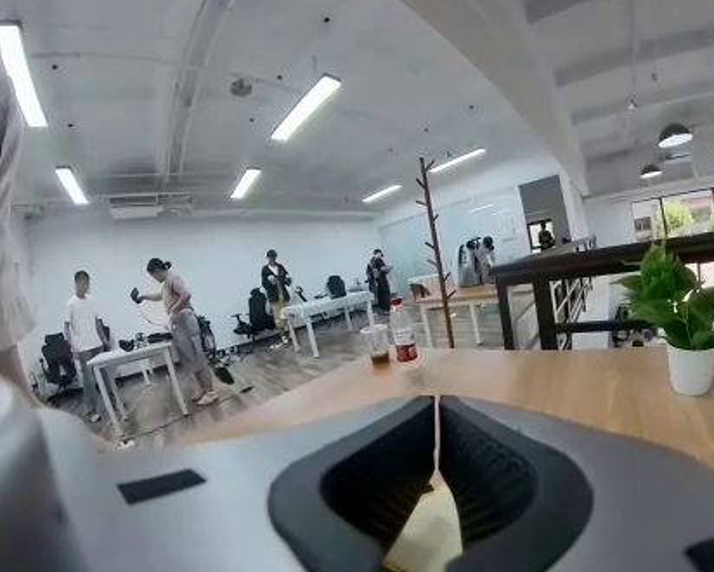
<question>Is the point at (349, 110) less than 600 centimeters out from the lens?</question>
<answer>yes</answer>
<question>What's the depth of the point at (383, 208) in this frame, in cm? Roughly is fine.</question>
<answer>682 centimeters</answer>
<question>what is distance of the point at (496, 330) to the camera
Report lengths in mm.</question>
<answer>3264 millimeters</answer>
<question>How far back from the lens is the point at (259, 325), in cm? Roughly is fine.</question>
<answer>580 centimeters</answer>
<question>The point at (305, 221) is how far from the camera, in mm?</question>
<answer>6862 millimeters</answer>
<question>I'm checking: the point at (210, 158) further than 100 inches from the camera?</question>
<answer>yes</answer>
